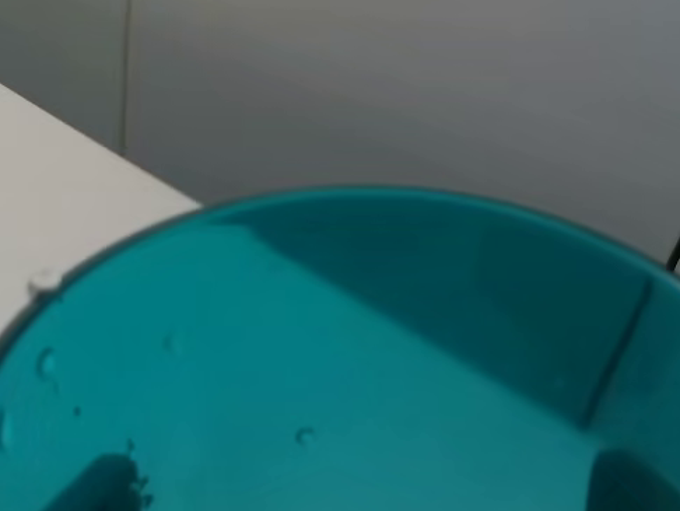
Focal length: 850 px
Measured from the camera, pixel (x=328, y=172) is 50.6 cm away.
The distance between the lens and pixel (x=153, y=48) is 53.2 cm.
The estimated distance from pixel (x=328, y=172) to pixel (x=167, y=104) is 12.3 cm.
Of pixel (x=167, y=104) and pixel (x=586, y=73), the one nearer the lens is pixel (x=586, y=73).
Of pixel (x=31, y=65) and pixel (x=262, y=79), the more remote from the camera is pixel (x=31, y=65).
Pixel (x=206, y=73) sits 51.9 cm from the camera.
